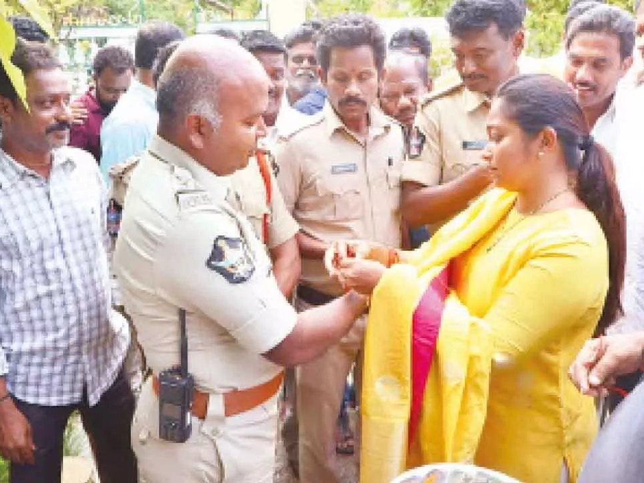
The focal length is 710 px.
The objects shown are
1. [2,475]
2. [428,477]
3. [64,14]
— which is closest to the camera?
[428,477]

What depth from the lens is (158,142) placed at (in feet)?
6.75

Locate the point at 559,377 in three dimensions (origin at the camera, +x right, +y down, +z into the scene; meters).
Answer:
(0.69, 0.40, 2.05)

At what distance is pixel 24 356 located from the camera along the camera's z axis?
2.46 meters

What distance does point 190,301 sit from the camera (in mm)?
1934

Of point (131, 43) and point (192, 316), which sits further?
point (131, 43)

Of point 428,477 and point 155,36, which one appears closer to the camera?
point 428,477

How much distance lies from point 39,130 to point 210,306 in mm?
1054

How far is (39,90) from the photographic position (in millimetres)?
2535

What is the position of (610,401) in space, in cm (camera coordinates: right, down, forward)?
(105, 58, 257)

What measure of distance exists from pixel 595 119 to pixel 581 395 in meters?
1.93

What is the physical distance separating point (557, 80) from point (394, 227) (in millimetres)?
1315

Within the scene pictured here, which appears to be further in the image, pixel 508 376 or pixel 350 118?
pixel 350 118

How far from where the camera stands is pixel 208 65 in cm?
198

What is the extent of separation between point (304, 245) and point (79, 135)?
8.35 feet

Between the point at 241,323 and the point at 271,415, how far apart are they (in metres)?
0.45

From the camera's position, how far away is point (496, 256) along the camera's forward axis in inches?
84.0

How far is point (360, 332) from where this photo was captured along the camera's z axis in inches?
126

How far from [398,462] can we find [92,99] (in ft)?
13.5

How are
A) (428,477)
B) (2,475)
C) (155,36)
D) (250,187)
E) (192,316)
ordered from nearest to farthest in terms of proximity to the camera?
(428,477)
(192,316)
(250,187)
(2,475)
(155,36)

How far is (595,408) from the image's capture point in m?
2.28

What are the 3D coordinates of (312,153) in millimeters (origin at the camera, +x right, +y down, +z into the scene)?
(-44, -401, 3209)

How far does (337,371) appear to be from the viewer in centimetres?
319
